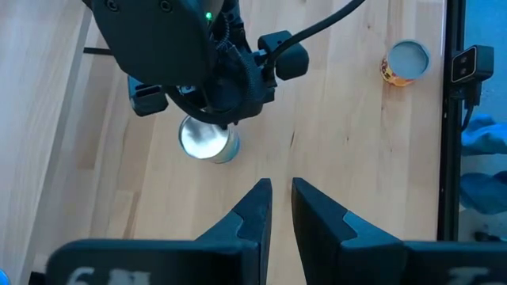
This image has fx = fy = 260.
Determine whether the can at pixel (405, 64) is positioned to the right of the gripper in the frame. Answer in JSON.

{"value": true}

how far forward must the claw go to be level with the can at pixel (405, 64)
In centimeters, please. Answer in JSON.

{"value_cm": 32.0}

